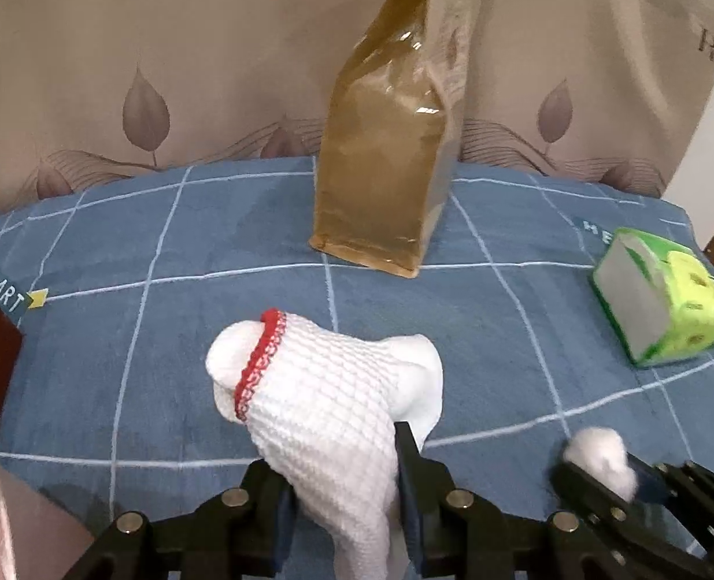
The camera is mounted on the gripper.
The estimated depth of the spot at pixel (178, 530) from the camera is 5.8cm.
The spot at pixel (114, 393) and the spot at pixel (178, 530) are 14.1cm apart.
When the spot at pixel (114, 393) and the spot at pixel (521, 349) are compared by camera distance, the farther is the spot at pixel (521, 349).
